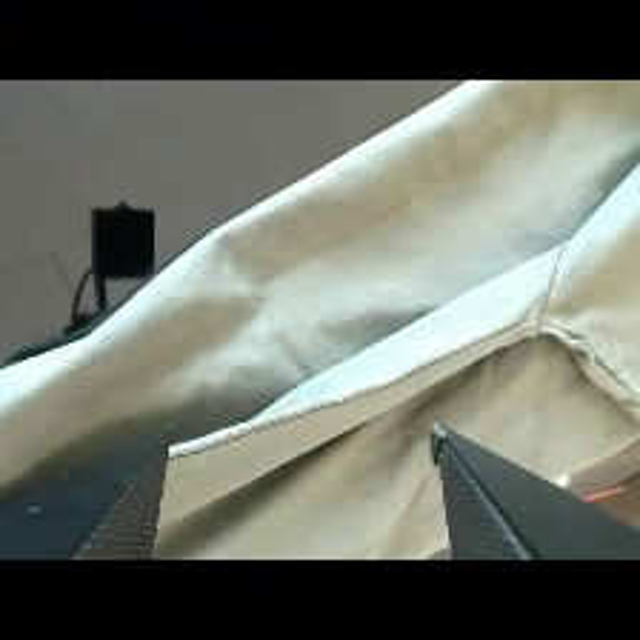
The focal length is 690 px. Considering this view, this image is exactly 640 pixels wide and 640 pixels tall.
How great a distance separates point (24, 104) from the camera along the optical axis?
240 millimetres

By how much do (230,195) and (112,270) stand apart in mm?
51

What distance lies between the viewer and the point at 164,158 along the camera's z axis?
0.254 m

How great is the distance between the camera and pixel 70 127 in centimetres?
24.5

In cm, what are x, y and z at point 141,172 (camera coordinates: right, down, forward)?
(-5.8, -5.8, 25.2)

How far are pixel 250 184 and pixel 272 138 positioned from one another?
20 mm

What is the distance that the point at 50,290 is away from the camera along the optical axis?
250 mm

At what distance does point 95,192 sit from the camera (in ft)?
0.818

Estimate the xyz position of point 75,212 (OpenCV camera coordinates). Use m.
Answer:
(-0.080, -0.043, 0.248)

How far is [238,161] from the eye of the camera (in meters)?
0.260

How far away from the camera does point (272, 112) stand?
26.2 centimetres

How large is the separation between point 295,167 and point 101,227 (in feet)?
0.249

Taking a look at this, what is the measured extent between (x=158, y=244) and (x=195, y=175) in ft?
0.097

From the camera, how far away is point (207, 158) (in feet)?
0.844

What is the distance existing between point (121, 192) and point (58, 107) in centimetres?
3.6

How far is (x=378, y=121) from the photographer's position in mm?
267

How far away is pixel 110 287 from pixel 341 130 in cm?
10.7

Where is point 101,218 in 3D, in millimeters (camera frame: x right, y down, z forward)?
(-72, -41, 250)
